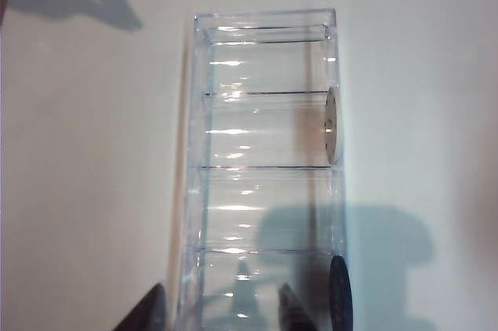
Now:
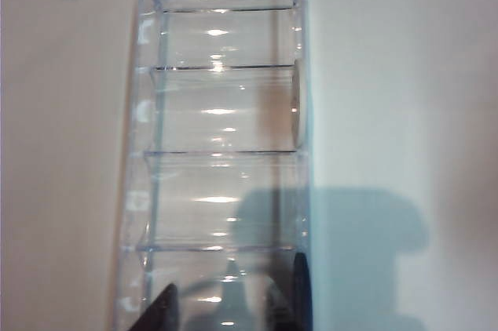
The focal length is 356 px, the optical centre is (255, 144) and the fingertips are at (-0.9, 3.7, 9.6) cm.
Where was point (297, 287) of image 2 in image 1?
[335, 287]
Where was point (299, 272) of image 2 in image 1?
[338, 274]
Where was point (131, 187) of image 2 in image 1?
[185, 197]
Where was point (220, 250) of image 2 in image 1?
[262, 253]
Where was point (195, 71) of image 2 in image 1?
[239, 96]
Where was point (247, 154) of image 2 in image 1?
[285, 169]
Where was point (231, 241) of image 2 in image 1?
[271, 246]
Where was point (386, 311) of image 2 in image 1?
[400, 313]
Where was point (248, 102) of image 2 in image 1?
[285, 123]
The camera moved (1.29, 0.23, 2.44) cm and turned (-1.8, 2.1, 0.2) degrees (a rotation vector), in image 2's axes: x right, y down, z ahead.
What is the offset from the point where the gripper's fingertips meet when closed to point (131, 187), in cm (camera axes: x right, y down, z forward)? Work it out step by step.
In image 1: (185, 197)
Lens distortion: small
With the camera's turn undone = (185, 197) rotated by (1.8, -2.1, -0.2) degrees = (172, 186)
Parallax in x = 172 − 131 = 41 px
Pixels from centre = 172 − 255 = -83 px
Depth = (focal length × move right − pixels from centre × move ahead) ÷ parallax = (356 × 1.29 − (-83) × 2.44) ÷ 41 = (459.24 − (-202.52)) ÷ 41 = 661.76 ÷ 41 = 16.1 cm
Right of the camera = (x − centre x) × depth ÷ focal length = (131 − 255) × 16.1 ÷ 356 = -5.6 cm
Down from the camera = (y − centre y) × depth ÷ focal length = (187 − 144) × 16.1 ÷ 356 = 1.9 cm
Offset = (right, down, depth) − fingertips = (-5.6, 1.9, 16.1) − (-0.9, 3.7, 9.6) = (-4.7, -1.8, 6.5) cm
Between the fingers? no
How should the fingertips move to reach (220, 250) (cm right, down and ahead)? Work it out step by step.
In image 1: (262, 253)
Lens distortion: small
With the camera's turn undone = (262, 253) rotated by (1.8, -2.1, -0.2) degrees = (249, 241)
Parallax in x = 249 − 220 = 29 px
Pixels from centre = 249 − 255 = -6 px
Depth = (focal length × move right − pixels from centre × move ahead) ÷ parallax = (356 × 1.29 − (-6) × 2.44) ÷ 29 = (459.24 − (-14.64)) ÷ 29 = 473.88 ÷ 29 = 16.3 cm
Right of the camera = (x − centre x) × depth ÷ focal length = (220 − 255) × 16.3 ÷ 356 = -1.6 cm
Down from the camera = (y − centre y) × depth ÷ focal length = (250 − 144) × 16.3 ÷ 356 = 4.9 cm
Offset = (right, down, depth) − fingertips = (-1.6, 4.9, 16.3) − (-0.9, 3.7, 9.6) = (-0.7, 1.2, 6.7) cm
Between the fingers? no
